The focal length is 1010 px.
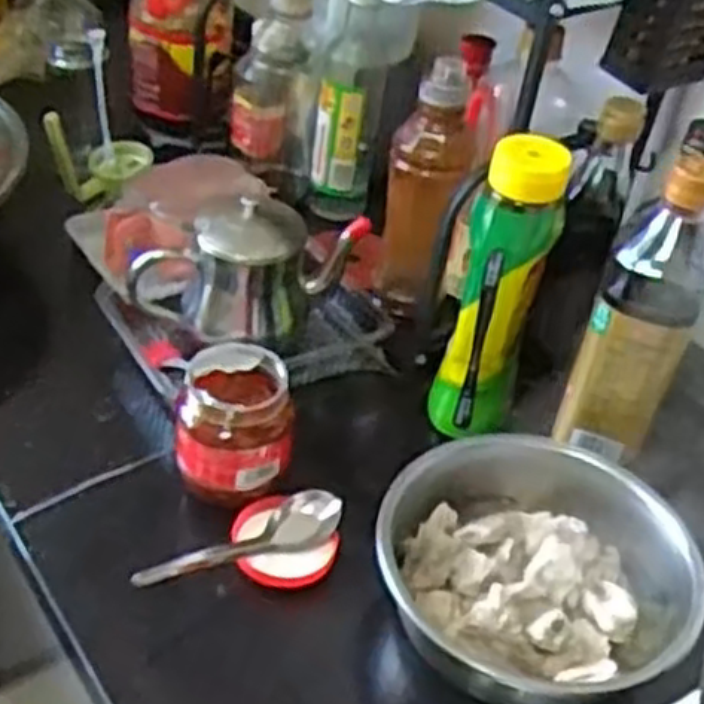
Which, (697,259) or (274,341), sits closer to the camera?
(697,259)

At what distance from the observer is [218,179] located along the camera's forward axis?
1007 mm

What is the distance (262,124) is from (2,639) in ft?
2.531

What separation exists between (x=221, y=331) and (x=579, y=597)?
374mm

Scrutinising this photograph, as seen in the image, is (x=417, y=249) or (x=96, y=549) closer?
(x=96, y=549)

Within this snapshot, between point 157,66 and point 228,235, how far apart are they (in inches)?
15.92

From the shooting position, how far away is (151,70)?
1136mm

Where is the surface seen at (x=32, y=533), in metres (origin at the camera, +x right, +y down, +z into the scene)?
(-0.238, 0.135, 0.732)

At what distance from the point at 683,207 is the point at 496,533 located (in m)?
0.244

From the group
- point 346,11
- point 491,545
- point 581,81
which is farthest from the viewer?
point 346,11

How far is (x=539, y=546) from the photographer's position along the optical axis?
69.1 centimetres

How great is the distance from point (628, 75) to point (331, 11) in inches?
12.65

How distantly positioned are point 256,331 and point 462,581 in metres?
0.296

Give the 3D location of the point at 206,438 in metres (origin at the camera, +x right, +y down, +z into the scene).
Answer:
(-0.107, 0.063, 0.730)

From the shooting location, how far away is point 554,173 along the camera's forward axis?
729 millimetres

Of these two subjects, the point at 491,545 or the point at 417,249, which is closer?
the point at 491,545

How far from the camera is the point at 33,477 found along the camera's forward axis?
84.7cm

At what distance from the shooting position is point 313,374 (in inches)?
34.31

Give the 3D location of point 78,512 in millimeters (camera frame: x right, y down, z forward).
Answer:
(-211, 124, 761)

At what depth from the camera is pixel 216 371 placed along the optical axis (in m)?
0.724

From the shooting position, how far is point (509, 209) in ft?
2.415

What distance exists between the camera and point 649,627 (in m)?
0.659

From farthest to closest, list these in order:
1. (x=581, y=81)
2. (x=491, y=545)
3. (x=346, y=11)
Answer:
(x=346, y=11)
(x=581, y=81)
(x=491, y=545)
